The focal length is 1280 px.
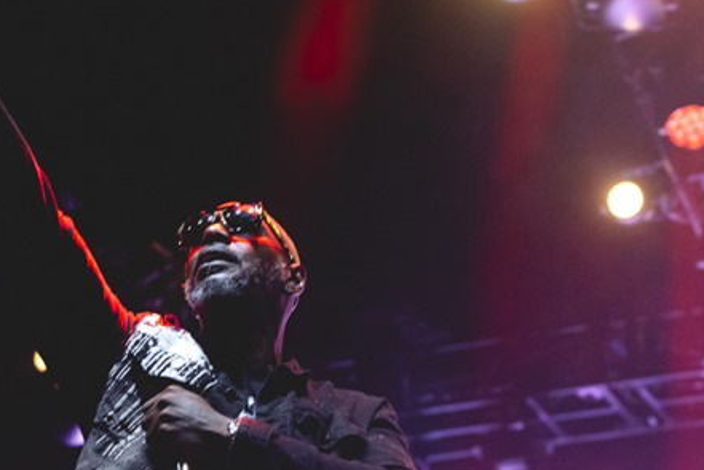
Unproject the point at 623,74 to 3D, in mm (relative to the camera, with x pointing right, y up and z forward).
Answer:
(1056, 625, 5212)

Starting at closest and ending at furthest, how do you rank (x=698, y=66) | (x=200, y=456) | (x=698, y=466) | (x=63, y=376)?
(x=200, y=456) → (x=63, y=376) → (x=698, y=66) → (x=698, y=466)

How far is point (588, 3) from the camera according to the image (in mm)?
4840

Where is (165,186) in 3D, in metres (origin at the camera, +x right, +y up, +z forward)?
(-0.87, 0.23, 5.91)

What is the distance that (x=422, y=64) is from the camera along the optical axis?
20.0ft

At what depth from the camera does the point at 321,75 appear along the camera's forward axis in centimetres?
601

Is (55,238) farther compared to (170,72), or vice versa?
(170,72)

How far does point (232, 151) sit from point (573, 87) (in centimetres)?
162

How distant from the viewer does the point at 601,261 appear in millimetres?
6616

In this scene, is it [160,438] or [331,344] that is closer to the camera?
[160,438]

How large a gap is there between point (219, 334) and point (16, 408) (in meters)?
4.32

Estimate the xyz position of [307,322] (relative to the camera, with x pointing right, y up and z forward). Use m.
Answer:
(-0.23, -0.45, 6.63)

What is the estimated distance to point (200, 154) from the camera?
5.98 metres

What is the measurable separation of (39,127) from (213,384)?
3.90m

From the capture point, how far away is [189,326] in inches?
84.6

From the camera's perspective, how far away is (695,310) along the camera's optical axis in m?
6.03

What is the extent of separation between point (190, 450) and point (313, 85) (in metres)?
4.56

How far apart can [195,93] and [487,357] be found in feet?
6.06

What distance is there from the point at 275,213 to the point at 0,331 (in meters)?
1.59

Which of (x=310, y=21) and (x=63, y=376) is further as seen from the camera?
(x=310, y=21)

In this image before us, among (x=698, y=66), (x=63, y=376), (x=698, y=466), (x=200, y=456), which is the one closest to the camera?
(x=200, y=456)

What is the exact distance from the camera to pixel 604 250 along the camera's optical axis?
658 cm

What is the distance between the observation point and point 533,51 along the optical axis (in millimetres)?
5993
